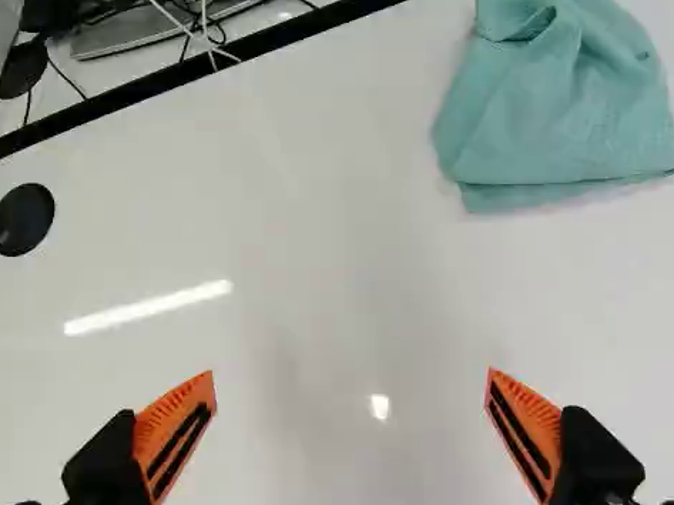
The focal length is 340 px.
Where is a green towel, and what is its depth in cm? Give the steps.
Location: (555, 111)
Edge pixels: (440, 113), (661, 62)
Apparent size = √((661 - 440)² + (113 - 62)²) = 227 px
True size ≈ 18.9 cm
Distance from the camera = focal length × true size / apparent size = 340 × 18.9 / 227 = 28.3 cm
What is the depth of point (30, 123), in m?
0.40
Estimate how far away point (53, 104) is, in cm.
40.4
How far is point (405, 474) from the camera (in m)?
0.27
